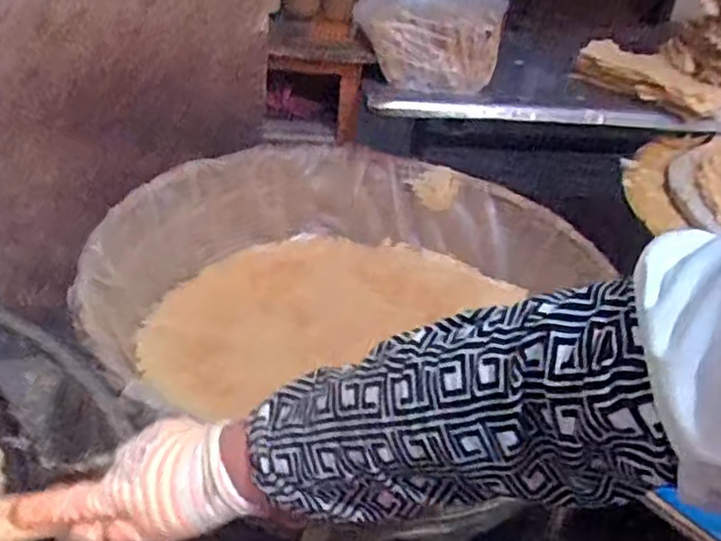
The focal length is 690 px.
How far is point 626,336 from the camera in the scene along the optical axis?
0.312 metres

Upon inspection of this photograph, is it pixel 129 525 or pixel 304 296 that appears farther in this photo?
pixel 304 296

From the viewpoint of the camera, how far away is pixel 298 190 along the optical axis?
1.272 m

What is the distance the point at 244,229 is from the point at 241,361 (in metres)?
0.350

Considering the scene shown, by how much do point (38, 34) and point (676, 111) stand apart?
111.5cm

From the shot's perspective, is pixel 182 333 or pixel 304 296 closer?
pixel 182 333

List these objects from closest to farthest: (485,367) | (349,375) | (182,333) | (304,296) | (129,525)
(485,367), (349,375), (129,525), (182,333), (304,296)

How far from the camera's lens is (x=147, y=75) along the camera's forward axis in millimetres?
1182

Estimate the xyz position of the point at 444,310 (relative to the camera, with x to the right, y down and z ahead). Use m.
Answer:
(0.139, 0.066, 1.148)

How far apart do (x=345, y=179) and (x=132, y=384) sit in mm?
650

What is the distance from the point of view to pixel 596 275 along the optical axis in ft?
3.581

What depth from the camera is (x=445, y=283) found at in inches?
46.61

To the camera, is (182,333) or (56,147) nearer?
(182,333)

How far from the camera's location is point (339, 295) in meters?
1.185

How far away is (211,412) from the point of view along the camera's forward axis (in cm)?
91.6

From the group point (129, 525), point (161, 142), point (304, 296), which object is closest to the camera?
point (129, 525)

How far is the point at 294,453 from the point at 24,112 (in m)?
1.006

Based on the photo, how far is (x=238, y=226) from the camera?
1293 mm

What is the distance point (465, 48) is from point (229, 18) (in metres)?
0.414

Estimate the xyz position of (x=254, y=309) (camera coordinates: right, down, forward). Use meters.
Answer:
(-0.170, 0.063, 1.111)

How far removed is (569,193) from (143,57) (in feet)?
3.328

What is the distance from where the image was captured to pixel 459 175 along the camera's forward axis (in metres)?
1.260

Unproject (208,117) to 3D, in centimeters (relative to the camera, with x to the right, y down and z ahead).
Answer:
(-28.2, -28.3, 127.1)
